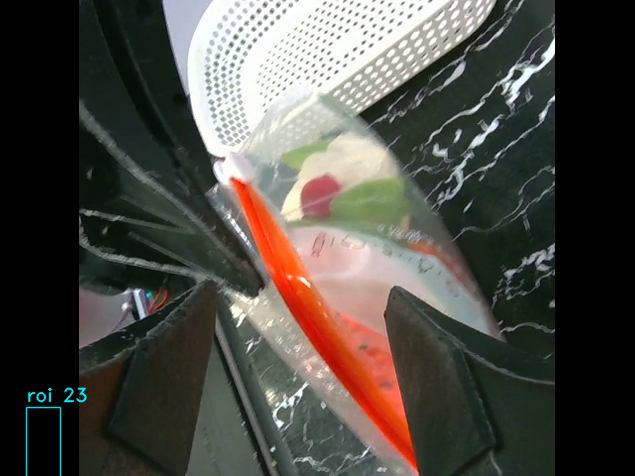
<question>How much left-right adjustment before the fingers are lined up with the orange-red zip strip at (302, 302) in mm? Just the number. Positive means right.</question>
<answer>2</answer>
